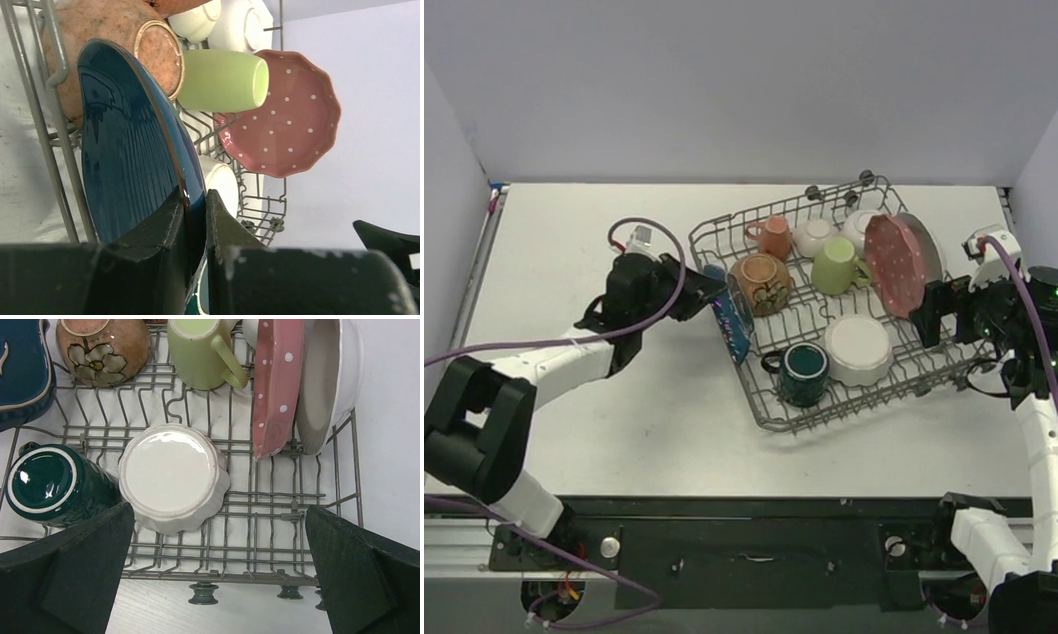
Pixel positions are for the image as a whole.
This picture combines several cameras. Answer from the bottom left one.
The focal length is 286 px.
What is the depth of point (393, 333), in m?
0.43
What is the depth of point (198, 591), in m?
0.27
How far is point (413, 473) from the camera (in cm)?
38.0
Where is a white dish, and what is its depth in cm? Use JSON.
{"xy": [333, 378], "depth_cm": 25.2}
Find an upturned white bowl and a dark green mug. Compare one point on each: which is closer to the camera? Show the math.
Upturned white bowl: pixel (174, 476), depth ≈ 32.7 cm
Dark green mug: pixel (46, 483), depth ≈ 28.3 cm
Comparison: 28.3 < 32.7
Closer to the camera: dark green mug
